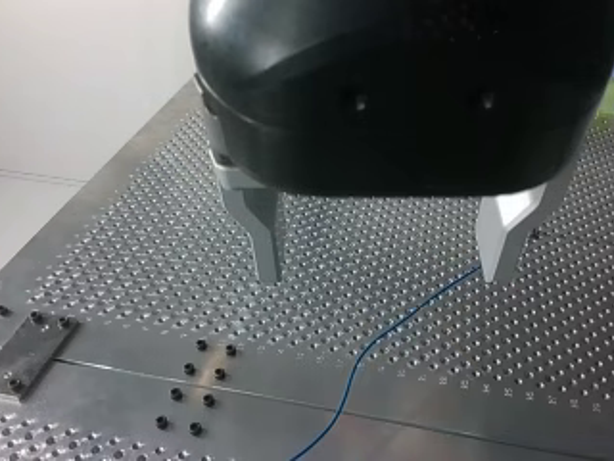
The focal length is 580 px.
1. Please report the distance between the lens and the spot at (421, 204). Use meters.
around 0.782 m
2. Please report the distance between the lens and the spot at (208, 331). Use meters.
around 0.592 m
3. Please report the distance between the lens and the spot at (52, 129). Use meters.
around 1.934 m
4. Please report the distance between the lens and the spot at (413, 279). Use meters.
around 0.659 m
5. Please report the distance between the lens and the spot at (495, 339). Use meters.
around 0.585 m
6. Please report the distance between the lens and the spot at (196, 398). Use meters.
around 0.526 m
